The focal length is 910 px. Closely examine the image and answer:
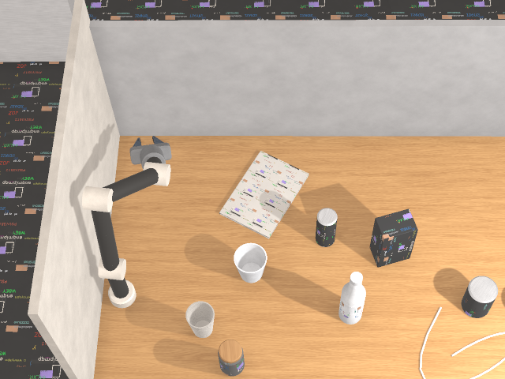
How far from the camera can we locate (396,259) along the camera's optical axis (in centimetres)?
243.0

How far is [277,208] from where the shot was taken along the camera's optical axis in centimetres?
252.8

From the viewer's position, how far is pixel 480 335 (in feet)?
7.677

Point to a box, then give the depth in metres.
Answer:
[393,238], 2.303 metres

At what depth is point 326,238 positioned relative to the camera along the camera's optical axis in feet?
7.949

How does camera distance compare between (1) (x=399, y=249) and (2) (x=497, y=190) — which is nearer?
(1) (x=399, y=249)

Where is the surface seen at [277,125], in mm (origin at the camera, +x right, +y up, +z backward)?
(71, 184, -2607)

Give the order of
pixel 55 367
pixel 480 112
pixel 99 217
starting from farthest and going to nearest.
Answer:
pixel 55 367 > pixel 480 112 > pixel 99 217

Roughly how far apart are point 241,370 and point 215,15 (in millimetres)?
1994

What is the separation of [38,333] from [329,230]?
1314mm

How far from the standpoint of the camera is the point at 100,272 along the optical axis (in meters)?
2.243

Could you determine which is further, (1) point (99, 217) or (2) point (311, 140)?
(2) point (311, 140)

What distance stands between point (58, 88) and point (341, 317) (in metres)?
1.855

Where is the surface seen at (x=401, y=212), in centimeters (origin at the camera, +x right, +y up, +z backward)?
(37.9, -5.7, -232.8)

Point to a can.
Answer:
(326, 227)

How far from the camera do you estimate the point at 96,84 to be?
7.661 feet

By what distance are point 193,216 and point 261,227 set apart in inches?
7.58

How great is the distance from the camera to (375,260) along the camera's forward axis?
8.002 ft

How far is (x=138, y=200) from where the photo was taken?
2.563 metres
